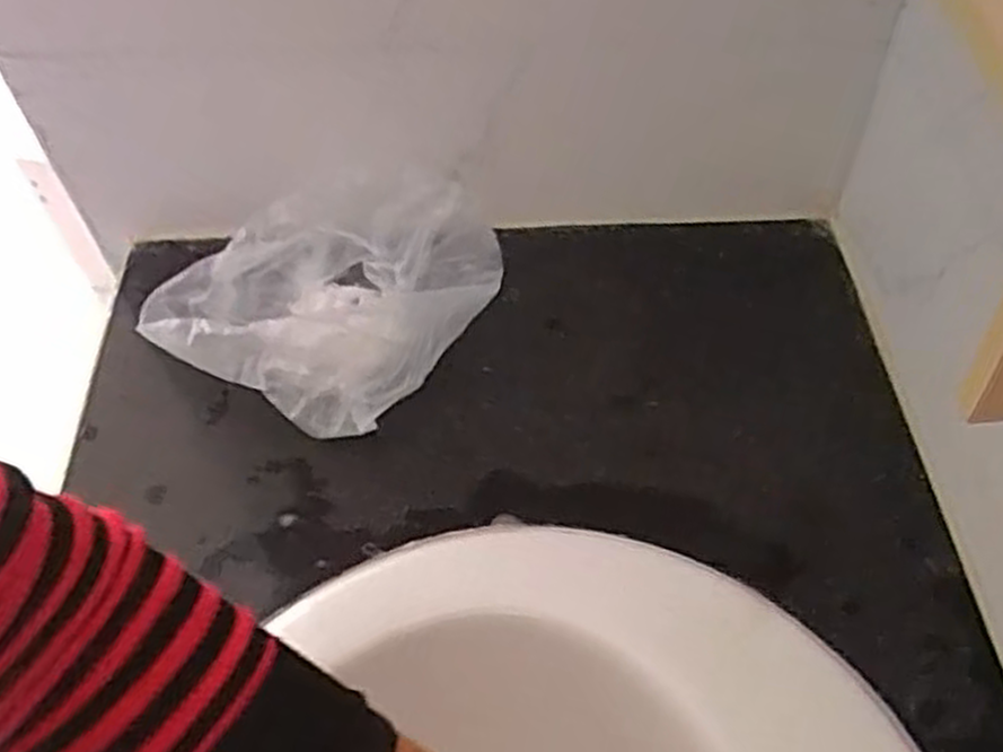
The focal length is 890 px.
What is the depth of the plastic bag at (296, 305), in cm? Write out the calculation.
Edges: (202, 372), (458, 183)
Real size ≈ 20.6 cm
Size in the image = sqrt((458 - 202)^2 + (372 - 183)^2) = 318 px
Depth = focal length * real size / size in the image = 890 * 20.6 / 318 = 57.7 cm
